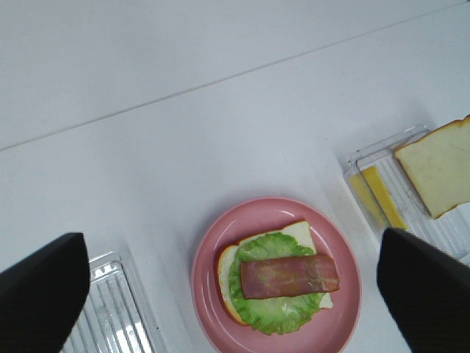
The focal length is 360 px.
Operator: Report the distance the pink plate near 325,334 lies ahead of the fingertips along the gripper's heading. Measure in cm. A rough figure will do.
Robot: approximately 24 centimetres
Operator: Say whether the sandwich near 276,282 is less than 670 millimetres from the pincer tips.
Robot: yes
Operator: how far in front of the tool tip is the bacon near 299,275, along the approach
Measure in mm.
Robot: approximately 261 millimetres
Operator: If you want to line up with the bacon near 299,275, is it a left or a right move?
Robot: right
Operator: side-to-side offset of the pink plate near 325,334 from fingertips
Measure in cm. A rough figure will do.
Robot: right by 12 centimetres
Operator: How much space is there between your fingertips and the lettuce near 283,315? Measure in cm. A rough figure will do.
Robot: approximately 35 centimetres
